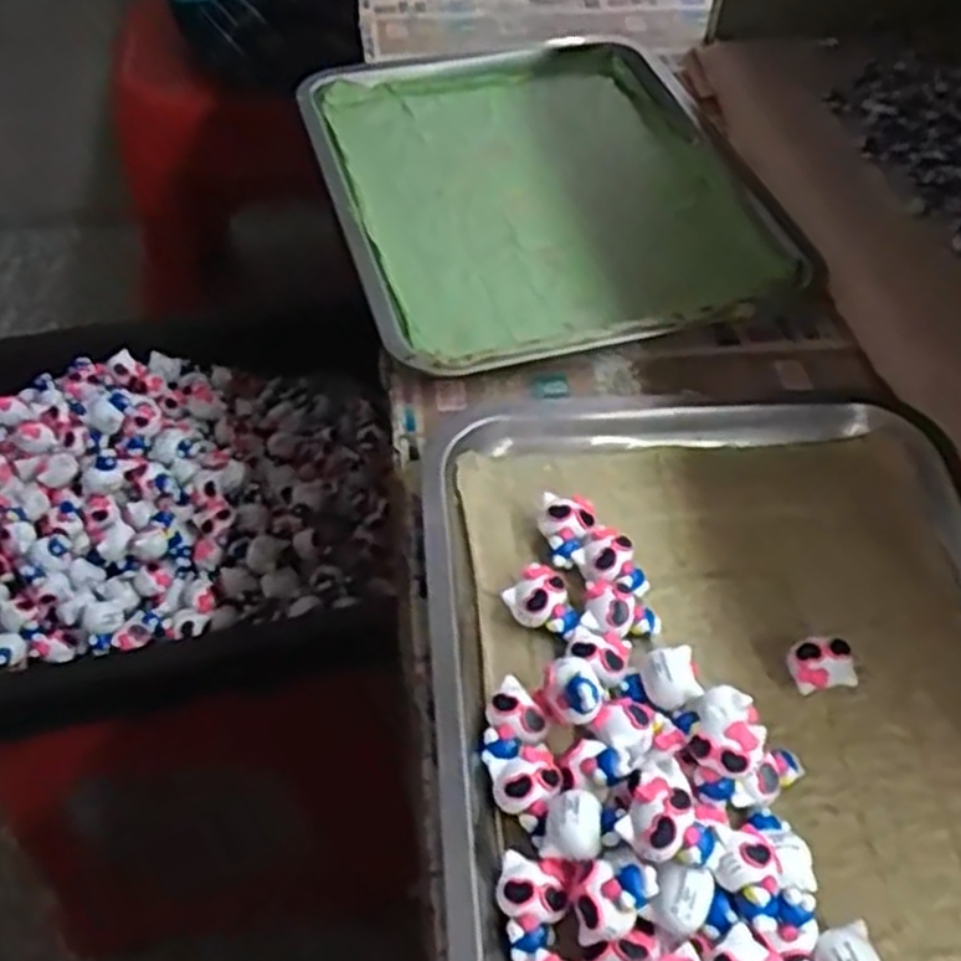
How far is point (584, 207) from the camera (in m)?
0.623
